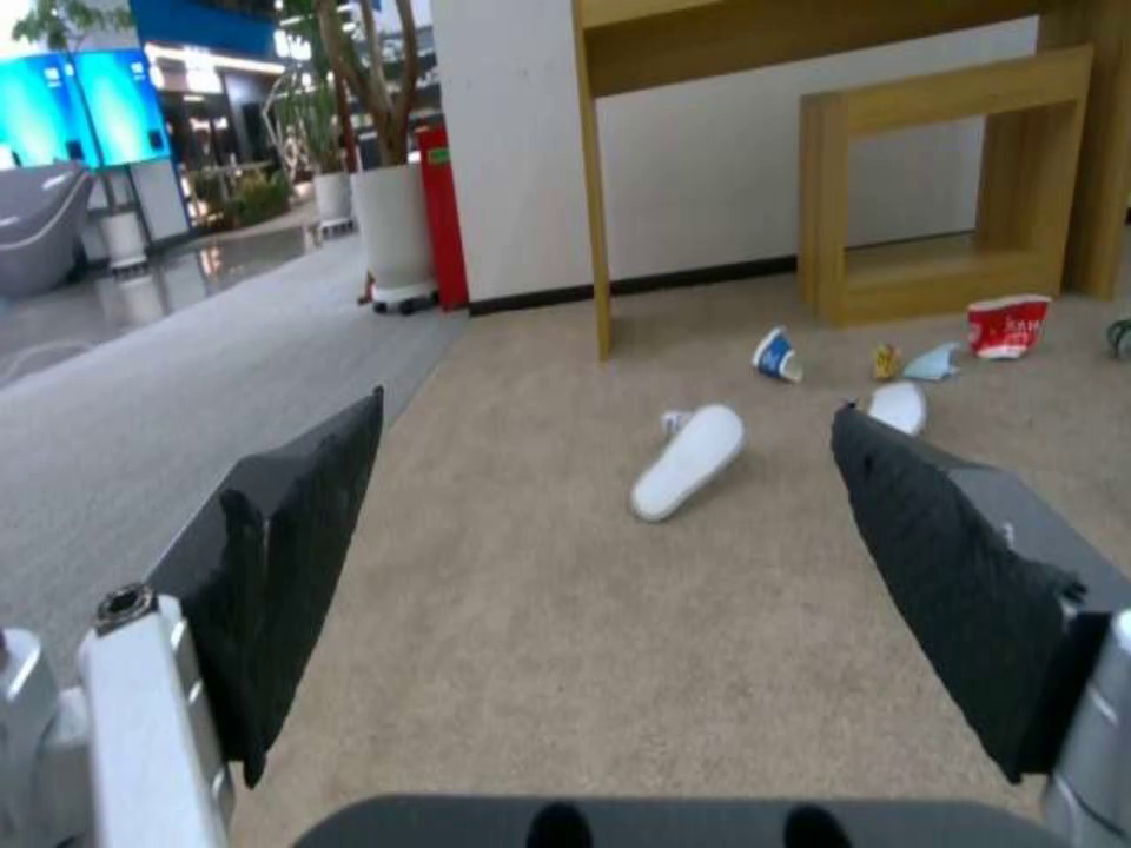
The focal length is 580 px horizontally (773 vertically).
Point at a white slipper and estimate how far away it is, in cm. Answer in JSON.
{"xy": [708, 443], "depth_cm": 100.0}
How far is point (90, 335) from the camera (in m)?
3.304
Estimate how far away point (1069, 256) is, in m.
1.532
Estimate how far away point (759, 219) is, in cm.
207.3
